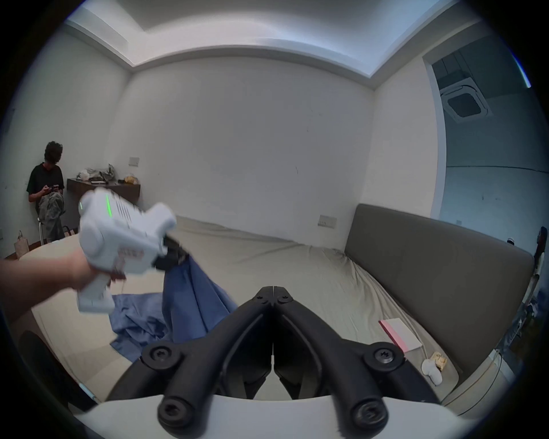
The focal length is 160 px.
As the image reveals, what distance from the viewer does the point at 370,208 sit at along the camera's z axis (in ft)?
3.905

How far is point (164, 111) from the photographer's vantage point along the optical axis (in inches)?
48.25

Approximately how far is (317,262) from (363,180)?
939mm

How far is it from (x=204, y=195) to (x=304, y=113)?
3.969 ft

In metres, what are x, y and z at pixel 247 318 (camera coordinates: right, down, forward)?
(-0.014, 0.051, 0.073)

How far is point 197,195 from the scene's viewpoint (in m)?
1.411

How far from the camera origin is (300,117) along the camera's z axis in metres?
1.298

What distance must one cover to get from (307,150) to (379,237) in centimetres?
95.0

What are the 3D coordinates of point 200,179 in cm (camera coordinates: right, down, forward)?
(-69.0, -37.9, 138.3)

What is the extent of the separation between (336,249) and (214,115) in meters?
1.765

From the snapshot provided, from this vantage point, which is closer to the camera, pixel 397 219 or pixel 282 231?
pixel 397 219

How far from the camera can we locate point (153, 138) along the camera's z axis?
1279mm

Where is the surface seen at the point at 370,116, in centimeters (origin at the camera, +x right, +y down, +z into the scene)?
(100.2, -108.7, 128.3)

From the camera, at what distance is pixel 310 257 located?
1204 millimetres

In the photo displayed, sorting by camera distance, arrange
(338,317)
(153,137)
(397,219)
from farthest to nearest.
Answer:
(153,137) → (397,219) → (338,317)

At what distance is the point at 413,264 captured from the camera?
2.081 feet

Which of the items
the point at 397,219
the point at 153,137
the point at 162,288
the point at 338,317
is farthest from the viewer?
the point at 153,137

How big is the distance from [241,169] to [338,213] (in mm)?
986

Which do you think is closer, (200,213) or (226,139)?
(226,139)

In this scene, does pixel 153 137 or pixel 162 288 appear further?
pixel 153 137

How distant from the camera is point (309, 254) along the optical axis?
1.258 meters

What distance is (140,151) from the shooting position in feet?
4.253

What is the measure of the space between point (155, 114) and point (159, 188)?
0.864m
